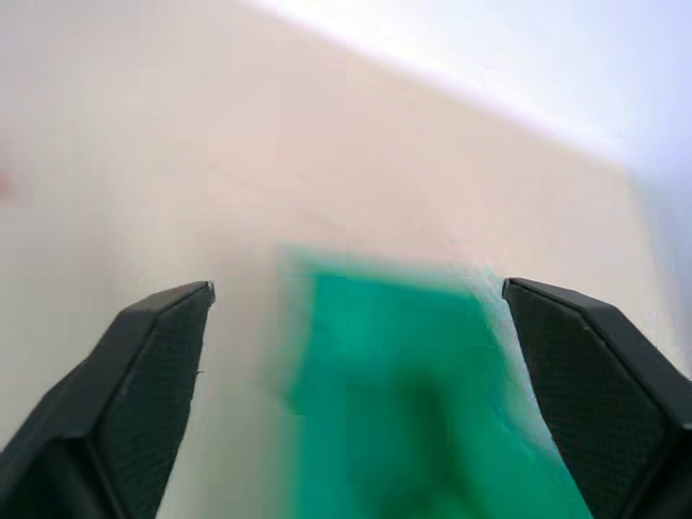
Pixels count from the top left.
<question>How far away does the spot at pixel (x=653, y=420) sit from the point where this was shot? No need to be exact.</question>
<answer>6 centimeters.</answer>
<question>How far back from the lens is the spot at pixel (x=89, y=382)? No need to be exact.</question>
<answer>6 centimeters.</answer>
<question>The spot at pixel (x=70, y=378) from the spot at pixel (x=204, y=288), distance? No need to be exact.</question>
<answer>4 centimeters.</answer>
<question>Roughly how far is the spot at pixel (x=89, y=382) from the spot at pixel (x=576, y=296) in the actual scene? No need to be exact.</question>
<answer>8 centimeters.</answer>
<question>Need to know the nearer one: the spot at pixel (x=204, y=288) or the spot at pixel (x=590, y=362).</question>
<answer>The spot at pixel (x=590, y=362).</answer>
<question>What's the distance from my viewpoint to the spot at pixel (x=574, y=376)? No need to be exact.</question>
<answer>7 centimeters.</answer>
